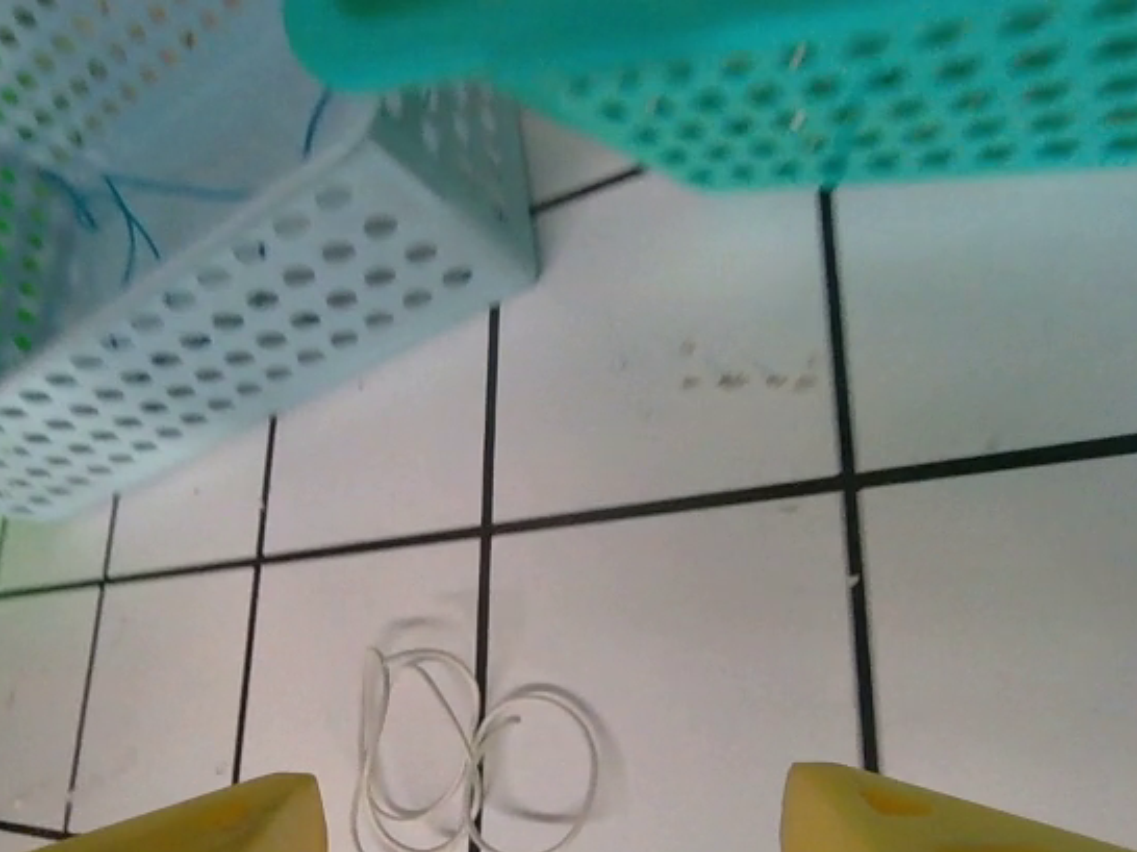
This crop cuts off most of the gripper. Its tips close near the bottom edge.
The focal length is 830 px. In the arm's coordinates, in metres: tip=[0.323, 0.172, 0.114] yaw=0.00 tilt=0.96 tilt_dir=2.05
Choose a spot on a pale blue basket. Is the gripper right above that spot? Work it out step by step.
Pale blue basket: at (219, 313)
Spot straight below the gripper: (814, 807)
Error right in the image ~ -0.127 m
Error up in the image ~ 0.132 m
Image right, in the arm's axes = (cos(yaw), sin(yaw)) = (cos(0.00), sin(0.00)) = (1.000, 0.000)
Image up, in the arm's axes = (-sin(yaw), cos(yaw)) = (0.000, 1.000)
Move = error right * image right + error up * image up = -0.127 * (1.000, 0.000) + 0.132 * (0.000, 1.000) = (-0.127, 0.132) m
Target = tip + move = (0.323, 0.172) + (-0.127, 0.132) = (0.196, 0.304) m
Length of the move = sqrt((-0.127)**2 + 0.132**2) = 0.183 m
Lined up (within 0.02 m)? 0.183 >= 0.02, so no
